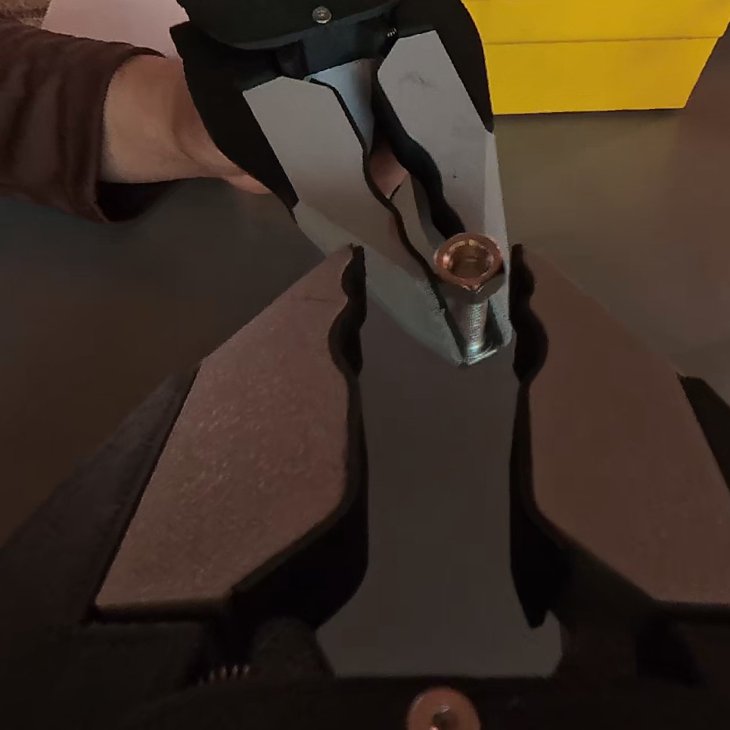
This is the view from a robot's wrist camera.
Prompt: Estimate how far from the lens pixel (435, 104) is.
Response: Depth: 17.8 centimetres.

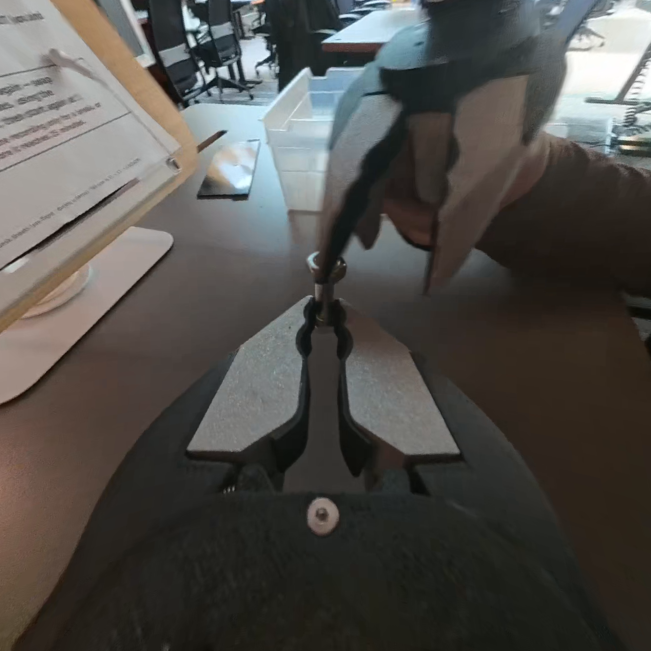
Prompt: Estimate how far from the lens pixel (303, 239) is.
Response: Depth: 31.8 centimetres.

